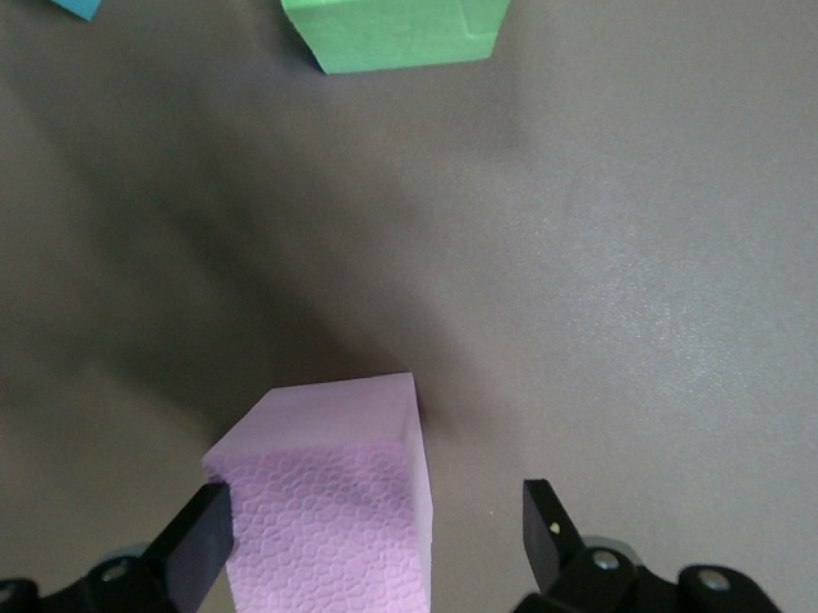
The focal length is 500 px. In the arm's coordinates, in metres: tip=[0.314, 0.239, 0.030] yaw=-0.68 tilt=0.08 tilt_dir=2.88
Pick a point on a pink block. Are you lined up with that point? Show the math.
Pink block: at (326, 498)
Going straight down, the gripper lands at: (379, 488)
Gap right in the image ~ -0.011 m
Gap up in the image ~ 0.010 m, ignoring height (the point only appears below the landing spot because of the viewpoint)
Image right, in the arm's axes = (cos(yaw), sin(yaw)) = (cos(-0.68), sin(-0.68)) = (0.778, -0.629)
Image up, in the arm's axes = (-sin(yaw), cos(yaw)) = (0.629, 0.778)
Move = gap right * image right + gap up * image up = -0.011 * (0.778, -0.629) + 0.010 * (0.629, 0.778) = (-0.002, 0.015) m
Target = tip + move = (0.314, 0.239) + (-0.002, 0.015) = (0.312, 0.254) m
Distance to move = sqrt((-0.002)**2 + 0.015**2) = 0.015 m
Lined up (within 0.02 m)? 0.015 < 0.02, so yes
